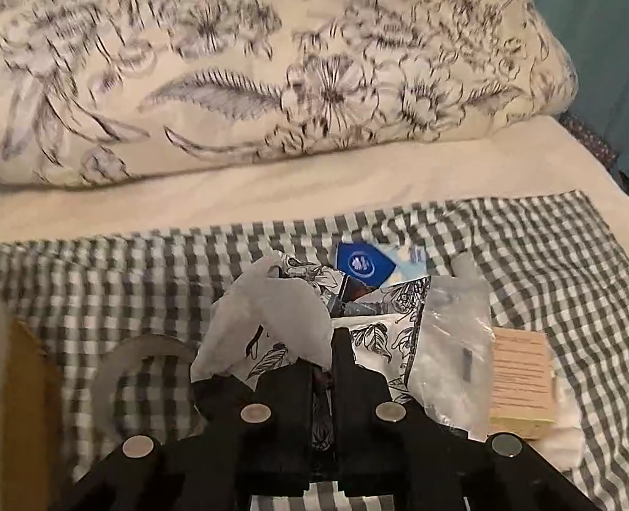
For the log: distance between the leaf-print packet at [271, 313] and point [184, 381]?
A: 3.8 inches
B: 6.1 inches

B

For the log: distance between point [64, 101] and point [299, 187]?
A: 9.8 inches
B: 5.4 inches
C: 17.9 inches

A

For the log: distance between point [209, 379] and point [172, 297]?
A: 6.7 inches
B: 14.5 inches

A

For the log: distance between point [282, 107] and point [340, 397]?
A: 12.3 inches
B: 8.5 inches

A

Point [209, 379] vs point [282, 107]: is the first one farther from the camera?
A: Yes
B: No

B

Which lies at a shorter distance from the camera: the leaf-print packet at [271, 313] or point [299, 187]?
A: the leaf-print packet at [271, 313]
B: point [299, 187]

A

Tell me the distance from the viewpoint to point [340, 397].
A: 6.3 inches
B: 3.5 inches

B

